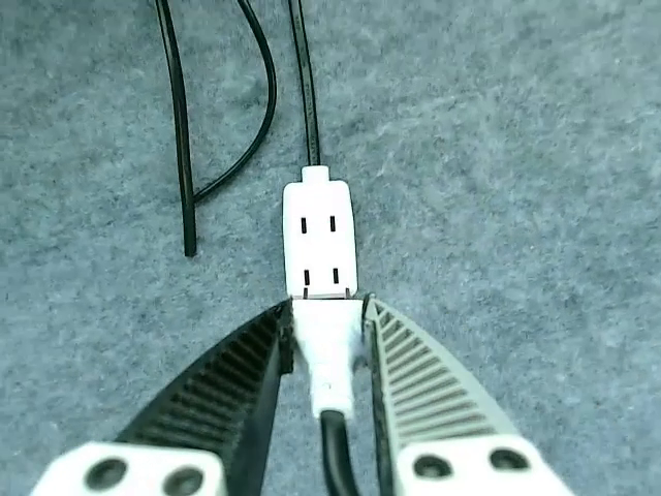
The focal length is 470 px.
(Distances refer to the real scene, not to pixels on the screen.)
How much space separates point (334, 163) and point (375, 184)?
2.1cm

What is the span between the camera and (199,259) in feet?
0.687

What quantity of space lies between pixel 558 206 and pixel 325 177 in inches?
4.16

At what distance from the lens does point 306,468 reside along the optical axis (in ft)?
0.720

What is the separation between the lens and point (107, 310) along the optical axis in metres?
0.211

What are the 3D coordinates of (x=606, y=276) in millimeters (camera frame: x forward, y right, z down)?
(213, 125, 13)

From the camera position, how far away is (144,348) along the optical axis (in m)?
0.213

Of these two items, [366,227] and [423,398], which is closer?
[423,398]

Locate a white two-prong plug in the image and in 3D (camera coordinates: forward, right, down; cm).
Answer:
(327, 362), at (12.2, -0.1, 3.0)

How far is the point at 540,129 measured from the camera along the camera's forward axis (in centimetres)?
20.8

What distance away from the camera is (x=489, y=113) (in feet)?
0.680

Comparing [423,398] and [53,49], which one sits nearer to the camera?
[423,398]

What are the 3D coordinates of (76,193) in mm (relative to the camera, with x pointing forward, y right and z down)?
(208, -113, -24)

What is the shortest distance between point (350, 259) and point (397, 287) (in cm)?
3.3

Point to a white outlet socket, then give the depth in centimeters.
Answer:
(321, 236), 19.1 centimeters

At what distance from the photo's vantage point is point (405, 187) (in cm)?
20.9

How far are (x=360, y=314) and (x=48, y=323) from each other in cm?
15.8

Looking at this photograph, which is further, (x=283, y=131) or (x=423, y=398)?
(x=283, y=131)

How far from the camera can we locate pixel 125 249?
8.24 inches
